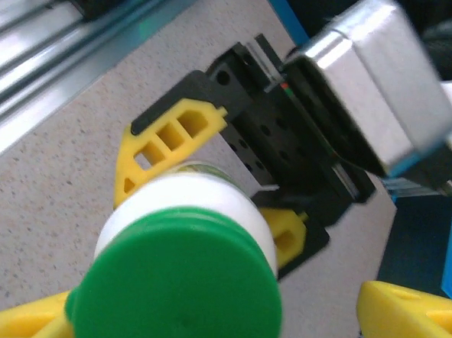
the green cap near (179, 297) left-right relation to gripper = left
